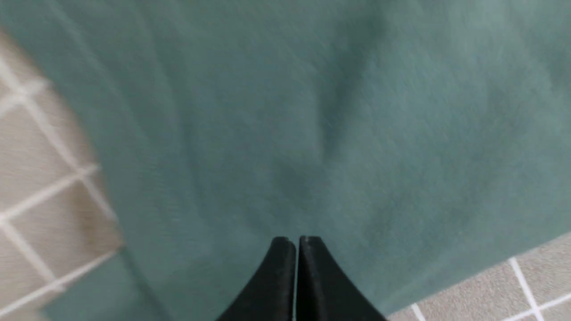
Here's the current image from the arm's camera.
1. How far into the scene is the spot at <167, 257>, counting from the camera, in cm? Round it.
18
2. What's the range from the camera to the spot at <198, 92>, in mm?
158
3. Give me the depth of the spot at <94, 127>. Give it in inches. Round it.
6
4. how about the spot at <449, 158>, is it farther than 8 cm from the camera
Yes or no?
yes
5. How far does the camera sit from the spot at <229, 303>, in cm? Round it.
18
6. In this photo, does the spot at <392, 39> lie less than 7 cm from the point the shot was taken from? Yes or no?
no
